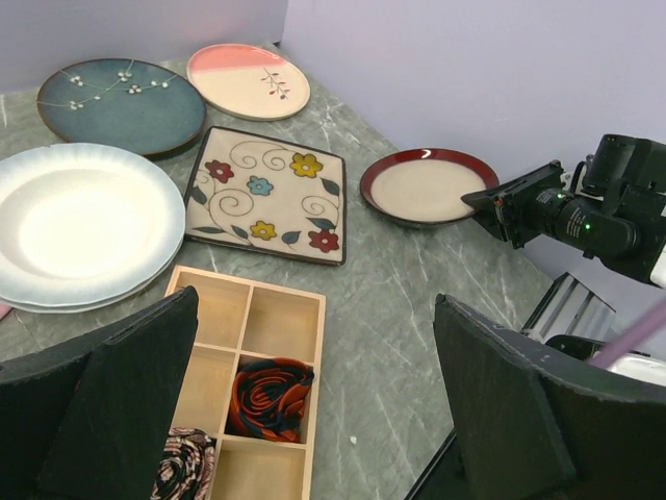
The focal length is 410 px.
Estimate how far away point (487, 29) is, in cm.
57.3
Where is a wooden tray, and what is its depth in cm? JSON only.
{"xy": [227, 339], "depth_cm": 43.4}
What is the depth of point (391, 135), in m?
0.76
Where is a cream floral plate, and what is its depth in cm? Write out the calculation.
Location: (262, 193)
Endpoints: (190, 180), (344, 209)
Size in the image = √((344 − 190)² + (209 − 180)²) = 157 px
Real size ≈ 21.2 cm
Distance = focal length × real size ÷ size in the image = 410 × 21.2 ÷ 157 = 55.4 cm
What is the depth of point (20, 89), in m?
0.56
